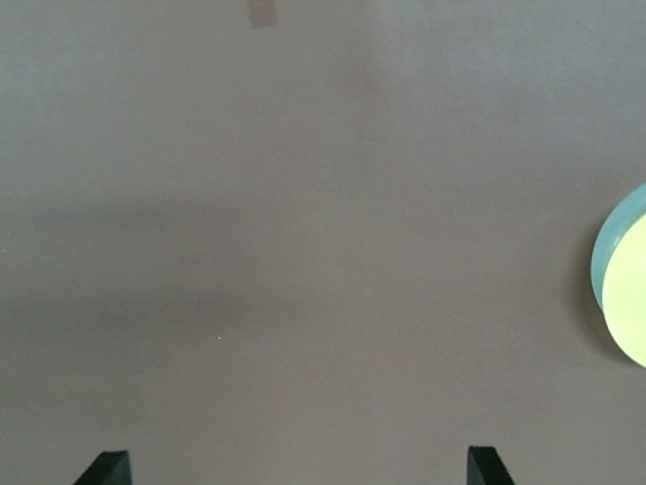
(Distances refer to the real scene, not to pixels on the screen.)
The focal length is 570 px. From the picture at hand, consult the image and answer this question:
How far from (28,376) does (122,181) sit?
23.6 centimetres

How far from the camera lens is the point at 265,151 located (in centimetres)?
53.6

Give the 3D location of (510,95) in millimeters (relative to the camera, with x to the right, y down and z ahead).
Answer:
(173, -136, 518)

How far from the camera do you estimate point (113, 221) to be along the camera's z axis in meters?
0.556

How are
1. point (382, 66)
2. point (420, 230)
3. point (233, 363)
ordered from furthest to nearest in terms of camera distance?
point (233, 363) > point (420, 230) > point (382, 66)

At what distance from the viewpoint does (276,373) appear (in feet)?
1.932

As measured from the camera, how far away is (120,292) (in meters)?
0.573

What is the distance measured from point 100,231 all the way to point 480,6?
1.360 ft

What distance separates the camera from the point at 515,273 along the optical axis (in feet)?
1.830

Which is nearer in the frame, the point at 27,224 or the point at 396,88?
the point at 396,88

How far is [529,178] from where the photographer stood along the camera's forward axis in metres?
0.535

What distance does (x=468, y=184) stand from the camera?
21.18 inches

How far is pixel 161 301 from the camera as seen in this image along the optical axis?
0.574m

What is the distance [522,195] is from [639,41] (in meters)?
0.171

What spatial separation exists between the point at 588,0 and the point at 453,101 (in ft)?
0.479

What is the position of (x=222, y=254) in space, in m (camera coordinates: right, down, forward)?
(-0.098, 0.012, 0.561)

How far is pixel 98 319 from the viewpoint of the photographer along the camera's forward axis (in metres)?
0.581

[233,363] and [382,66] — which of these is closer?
[382,66]

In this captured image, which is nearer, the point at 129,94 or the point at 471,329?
the point at 129,94

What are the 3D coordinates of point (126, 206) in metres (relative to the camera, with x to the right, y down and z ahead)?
(-0.190, -0.035, 0.552)

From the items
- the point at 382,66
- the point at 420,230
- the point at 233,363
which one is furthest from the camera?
the point at 233,363

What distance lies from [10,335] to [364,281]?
368 millimetres

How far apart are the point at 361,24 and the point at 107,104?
246 mm
